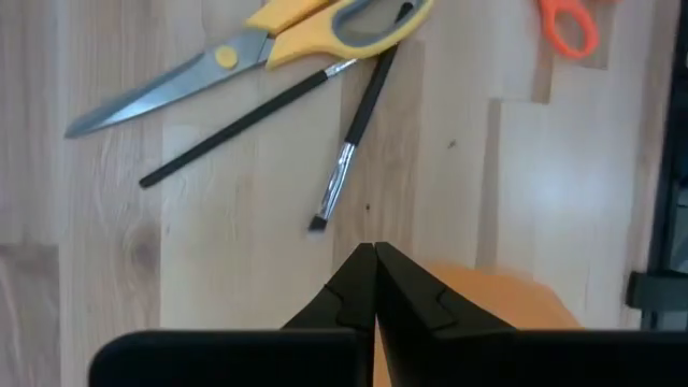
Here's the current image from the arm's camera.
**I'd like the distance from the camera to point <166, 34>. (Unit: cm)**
16.4 centimeters from the camera.

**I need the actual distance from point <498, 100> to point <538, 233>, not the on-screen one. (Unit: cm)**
Roughly 9.0 centimeters in a straight line.

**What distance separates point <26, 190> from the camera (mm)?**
Roughly 156 millimeters.

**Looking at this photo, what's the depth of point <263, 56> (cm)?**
Close to 17.0 centimeters.

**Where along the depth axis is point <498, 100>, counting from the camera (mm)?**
I'd say 208 millimeters.

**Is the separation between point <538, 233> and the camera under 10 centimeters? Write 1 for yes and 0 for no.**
0

